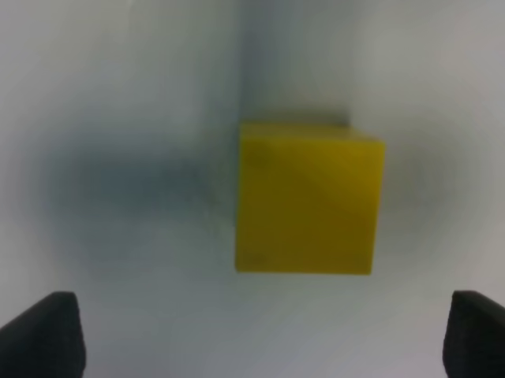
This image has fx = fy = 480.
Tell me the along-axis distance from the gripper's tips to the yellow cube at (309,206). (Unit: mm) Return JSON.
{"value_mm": 18}
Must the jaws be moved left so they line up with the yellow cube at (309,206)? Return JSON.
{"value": false}
